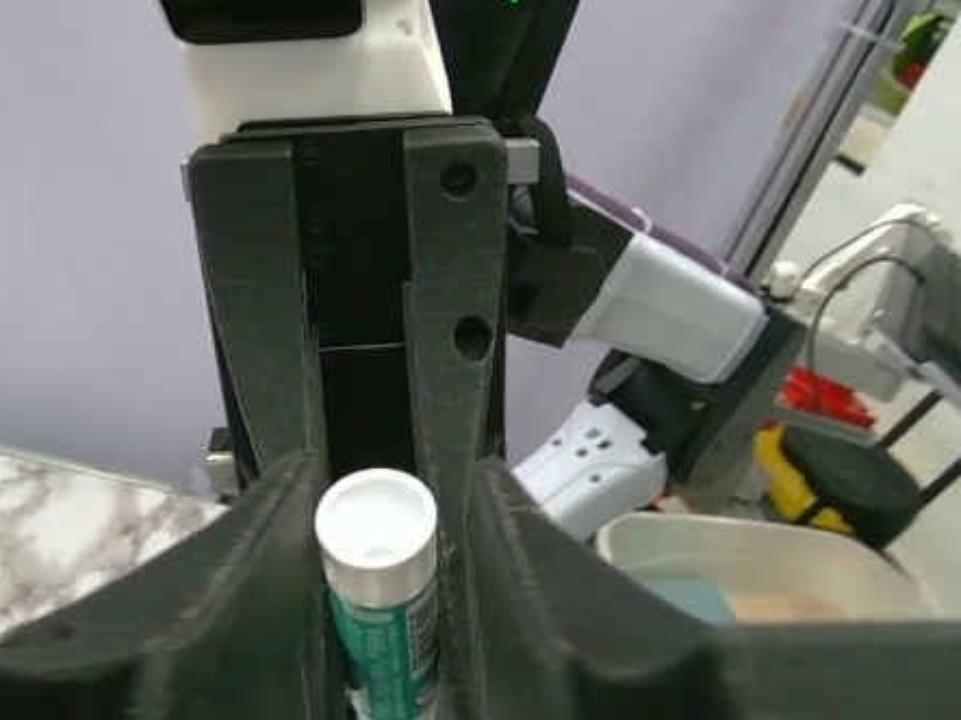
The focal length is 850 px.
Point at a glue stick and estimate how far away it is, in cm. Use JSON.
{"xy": [376, 519], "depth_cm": 13.7}
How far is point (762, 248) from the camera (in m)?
0.665
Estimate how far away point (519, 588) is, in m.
0.087
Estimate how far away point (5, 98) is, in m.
0.610
